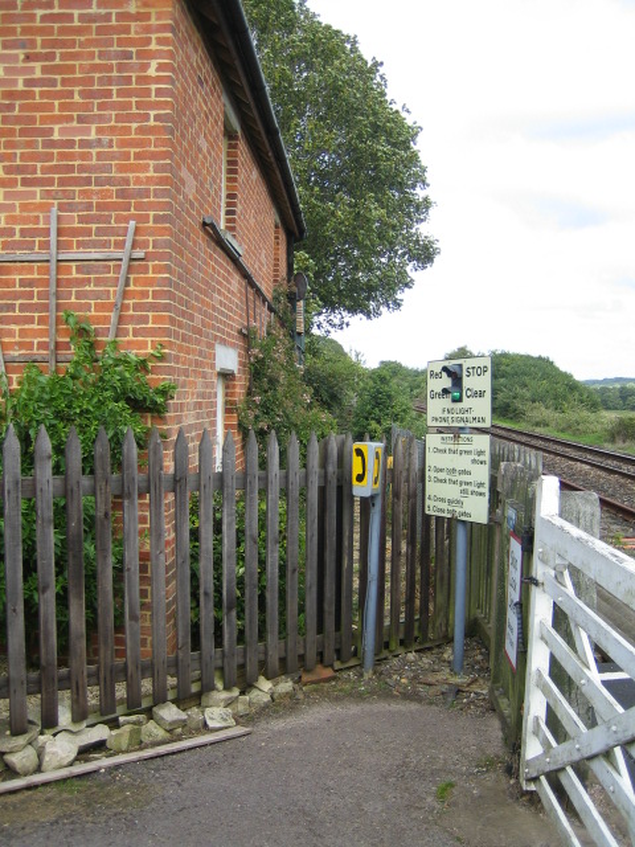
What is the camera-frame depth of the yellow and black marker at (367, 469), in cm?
500.0
